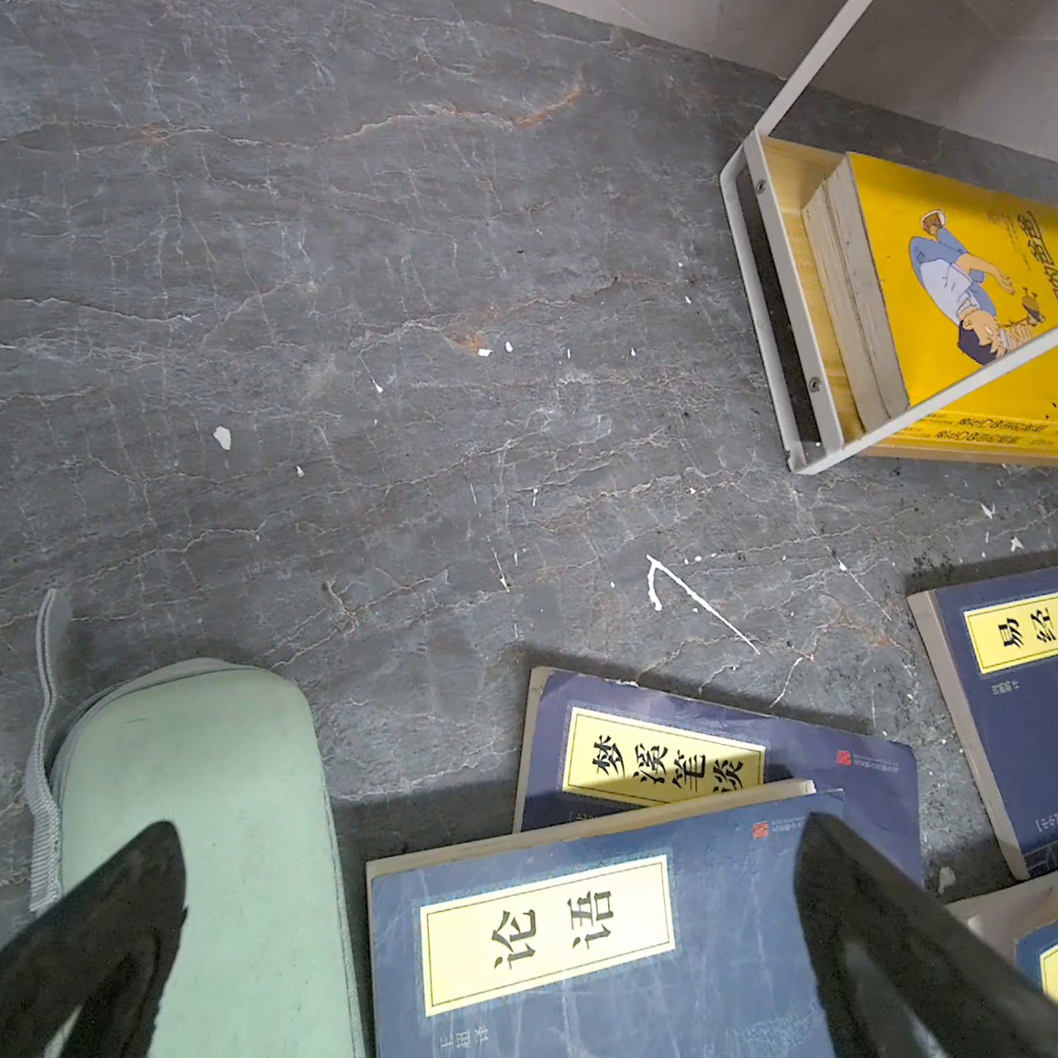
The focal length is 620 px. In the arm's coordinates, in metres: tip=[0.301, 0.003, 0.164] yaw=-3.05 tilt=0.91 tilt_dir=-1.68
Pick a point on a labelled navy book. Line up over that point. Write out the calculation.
Labelled navy book: at (589, 952)
Spot straight below the gripper: (387, 828)
Offset right in the picture ≈ 0.069 m
Offset up in the picture ≈ -0.037 m
Picture right, in the arm's axes = (cos(yaw), sin(yaw)) = (cos(-3.05), sin(-3.05)) = (-0.996, -0.091)
Picture up, in the arm's axes = (-sin(yaw), cos(yaw)) = (0.091, -0.996)
Move = offset right · picture right + offset up · picture up = 0.069 · (-0.996, -0.091) + (-0.037) · (0.091, -0.996) = (-0.072, 0.031) m
Goal = tip + move = (0.301, 0.003) + (-0.072, 0.031) = (0.229, 0.034) m
Length of the move = √((-0.072)² + 0.031²) = 0.078 m
Lined up before moving (within 0.02 m)? 0.078 ≥ 0.02, so no
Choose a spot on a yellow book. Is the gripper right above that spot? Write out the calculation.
Yellow book: at (986, 264)
Spot straight below the gripper: (387, 828)
Offset right in the picture ≈ 0.317 m
Offset up in the picture ≈ 0.266 m
Picture right, in the arm's axes = (cos(yaw), sin(yaw)) = (cos(-3.05), sin(-3.05)) = (-0.996, -0.091)
Picture up, in the arm's axes = (-sin(yaw), cos(yaw)) = (0.091, -0.996)
Move = offset right · picture right + offset up · picture up = 0.317 · (-0.996, -0.091) + 0.266 · (0.091, -0.996) = (-0.292, -0.294) m
Goal = tip + move = (0.301, 0.003) + (-0.292, -0.294) = (0.009, -0.291) m
Length of the move = √((-0.292)² + (-0.294)²) = 0.414 m
Lined up (within 0.02 m)? 0.414 ≥ 0.02, so no
